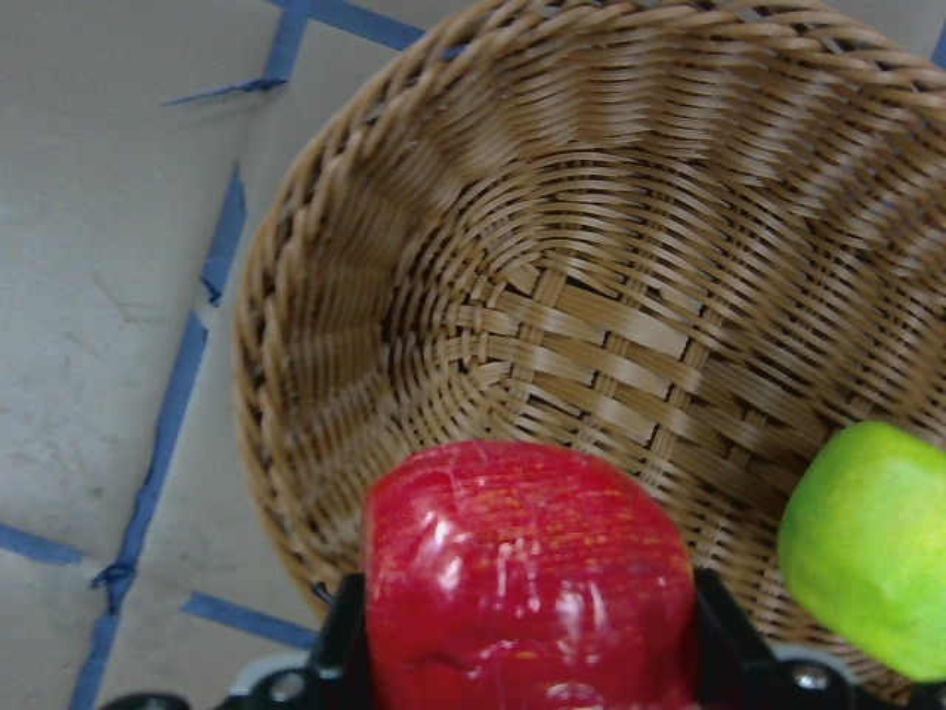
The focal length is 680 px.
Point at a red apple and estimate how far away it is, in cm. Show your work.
Location: (525, 577)
Endpoints: (365, 576), (692, 576)
Size in the image = 692 - 365 = 327 px
Physical size ≈ 6.8 cm
Depth = focal length * physical size / size in the image = 680 * 6.8 / 327 = 14.1 cm
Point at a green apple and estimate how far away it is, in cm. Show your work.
Location: (871, 548)
Endpoints: (861, 423), (861, 651)
Size in the image = 651 - 423 = 228 px
Physical size ≈ 7.3 cm
Depth = focal length * physical size / size in the image = 680 * 7.3 / 228 = 21.8 cm
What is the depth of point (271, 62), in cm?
25.4
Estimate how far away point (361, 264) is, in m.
0.232
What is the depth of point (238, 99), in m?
0.256
